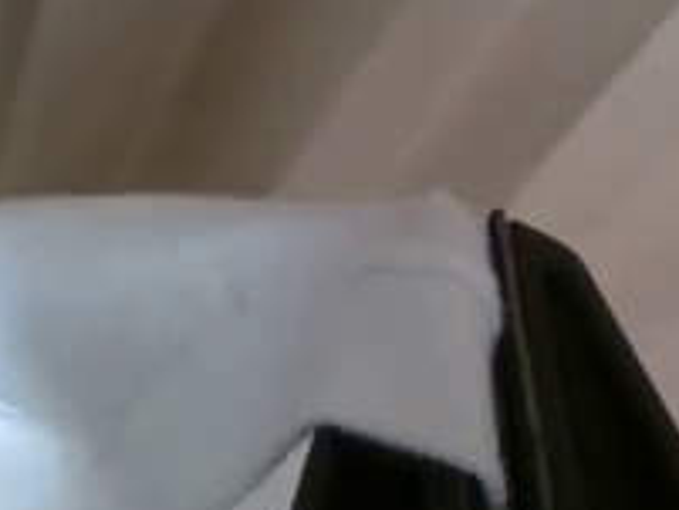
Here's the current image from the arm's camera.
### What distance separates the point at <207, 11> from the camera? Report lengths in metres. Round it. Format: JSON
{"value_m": 0.91}

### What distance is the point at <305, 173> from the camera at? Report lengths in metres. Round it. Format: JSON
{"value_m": 0.95}

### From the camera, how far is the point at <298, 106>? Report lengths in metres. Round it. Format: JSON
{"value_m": 0.90}

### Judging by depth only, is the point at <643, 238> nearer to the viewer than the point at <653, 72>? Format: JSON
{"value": false}

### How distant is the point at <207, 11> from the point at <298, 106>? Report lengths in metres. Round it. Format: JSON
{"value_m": 0.11}

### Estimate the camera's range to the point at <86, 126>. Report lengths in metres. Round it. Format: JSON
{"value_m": 1.02}

